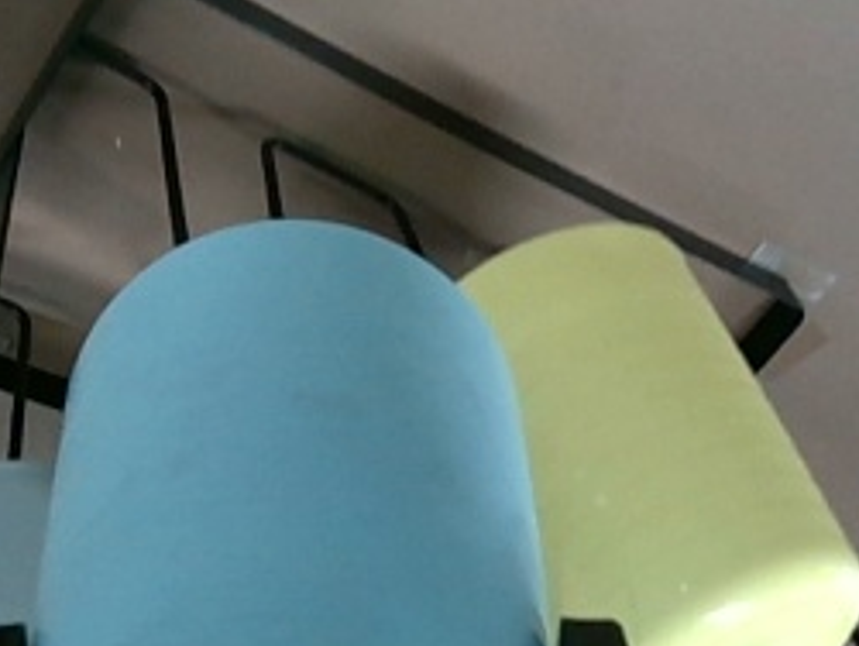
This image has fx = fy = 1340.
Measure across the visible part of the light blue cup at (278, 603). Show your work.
True size ≈ 5.6 cm
Edges: (39, 603), (541, 603)
Size in pixels = 541 − 39 = 502 px
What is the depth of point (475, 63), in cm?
35.5
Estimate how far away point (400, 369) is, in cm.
17.0
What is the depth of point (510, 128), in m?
0.37
